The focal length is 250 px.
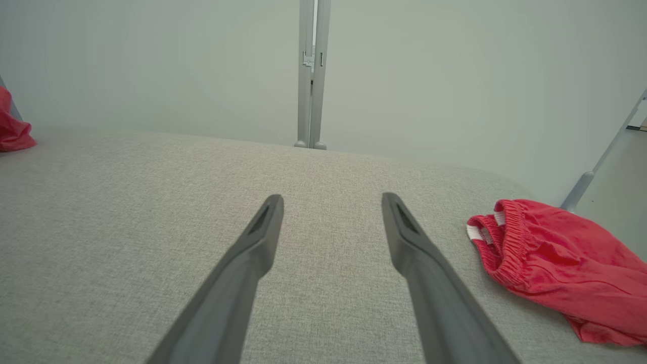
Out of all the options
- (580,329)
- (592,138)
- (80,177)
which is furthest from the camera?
(592,138)

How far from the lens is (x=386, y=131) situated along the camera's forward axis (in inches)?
26.34

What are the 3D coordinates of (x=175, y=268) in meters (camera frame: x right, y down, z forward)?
(-0.128, 0.076, 0.215)

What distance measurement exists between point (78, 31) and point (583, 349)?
3.448 feet

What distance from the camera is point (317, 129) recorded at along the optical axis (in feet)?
2.149

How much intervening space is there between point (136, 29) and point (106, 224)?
570 mm

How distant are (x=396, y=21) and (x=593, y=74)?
1.843 feet

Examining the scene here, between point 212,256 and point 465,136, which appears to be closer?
point 212,256

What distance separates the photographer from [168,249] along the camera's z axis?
22.9 cm

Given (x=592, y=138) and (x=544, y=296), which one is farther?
(x=592, y=138)

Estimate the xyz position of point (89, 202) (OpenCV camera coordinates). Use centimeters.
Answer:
(-26.3, 2.4, 27.3)

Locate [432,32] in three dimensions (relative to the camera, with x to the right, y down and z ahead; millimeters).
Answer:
(253, -342, 561)

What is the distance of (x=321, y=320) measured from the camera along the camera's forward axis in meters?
0.191

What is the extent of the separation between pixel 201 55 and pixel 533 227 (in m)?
0.709

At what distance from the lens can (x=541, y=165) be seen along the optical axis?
0.755 metres

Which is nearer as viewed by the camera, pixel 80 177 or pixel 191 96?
pixel 80 177

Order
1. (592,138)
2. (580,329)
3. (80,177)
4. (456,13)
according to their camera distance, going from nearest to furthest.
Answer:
1. (580,329)
2. (80,177)
3. (456,13)
4. (592,138)

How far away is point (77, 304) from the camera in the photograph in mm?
182

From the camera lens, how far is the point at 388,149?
694 mm

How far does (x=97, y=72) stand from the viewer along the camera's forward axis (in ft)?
2.071

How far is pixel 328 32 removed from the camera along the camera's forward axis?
562 mm

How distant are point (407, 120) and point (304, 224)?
500 millimetres

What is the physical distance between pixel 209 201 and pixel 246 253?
0.236m
